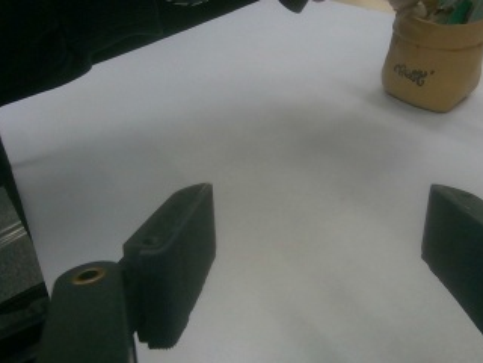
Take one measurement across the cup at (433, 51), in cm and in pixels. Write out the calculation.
Physical span ≈ 7.4 cm
Edges: (392, 41), (481, 63)
Apparent span = √((481 - 392)² + (63 - 41)²) = 92 px
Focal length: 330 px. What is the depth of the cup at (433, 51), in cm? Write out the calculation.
Depth = focal length · physical span / apparent span = 330 · 7.4 / 92 = 26.5 cm
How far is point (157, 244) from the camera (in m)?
0.068
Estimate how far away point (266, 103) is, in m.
0.338
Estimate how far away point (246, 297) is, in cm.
19.1
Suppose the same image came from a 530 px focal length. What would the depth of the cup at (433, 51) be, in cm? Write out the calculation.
Depth = focal length · physical span / apparent span = 530 · 7.4 / 92 = 42.6 cm
